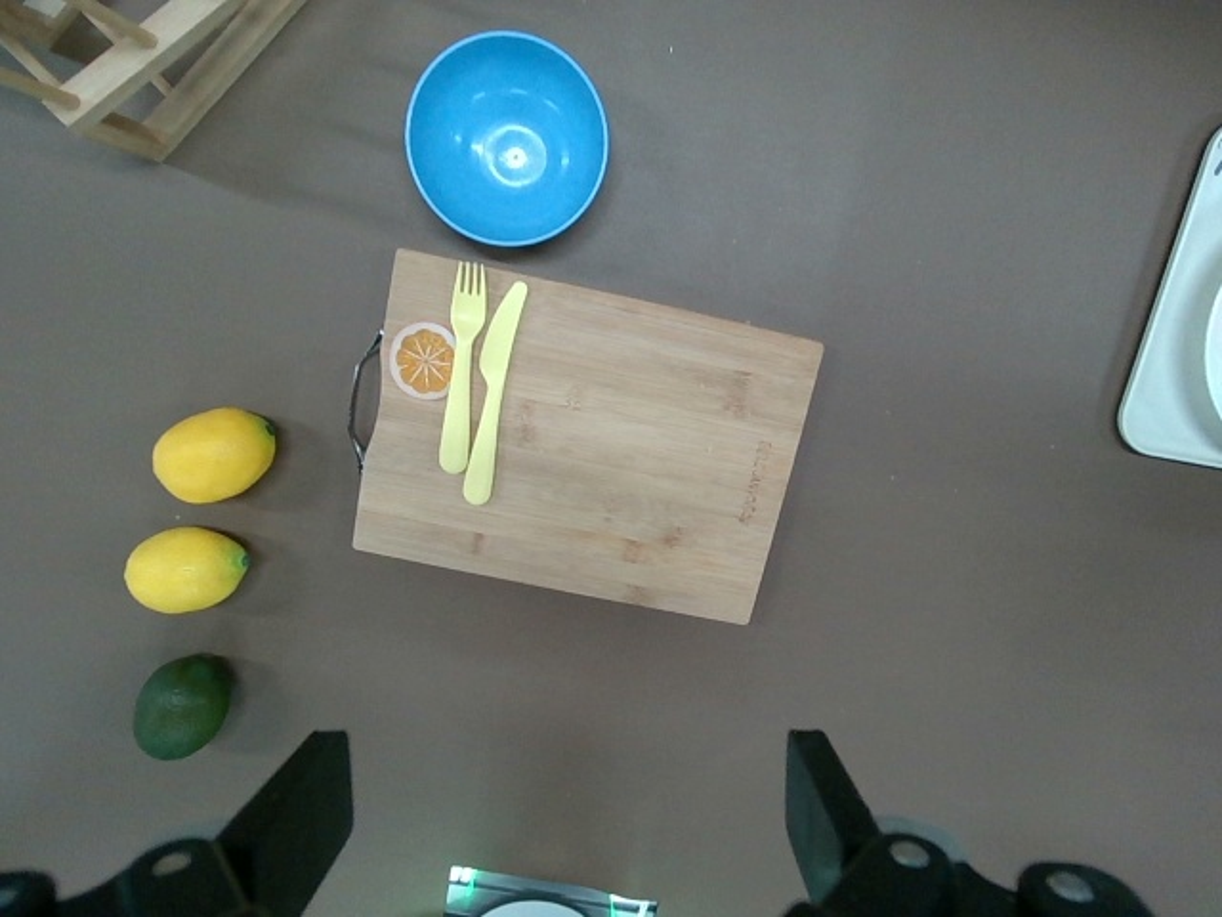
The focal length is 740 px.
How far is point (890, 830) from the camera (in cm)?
67.6
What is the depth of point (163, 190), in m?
0.535
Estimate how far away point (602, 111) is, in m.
0.490
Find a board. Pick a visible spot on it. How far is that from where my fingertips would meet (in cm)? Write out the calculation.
Where the fingertips would meet: at (570, 746), depth ≈ 16.4 cm
Board: at (594, 459), depth ≈ 57.9 cm
Ahead = object depth − fingertip depth = 57.9 − 16.4 = 41.5 cm
Right of the fingertips ≈ -0.7 cm
Down from the fingertips ≈ -6.8 cm
Distance = √(ahead² + right² + down²) = √(41.5² + (-0.7)² + (-6.8)²) = 42.1 cm
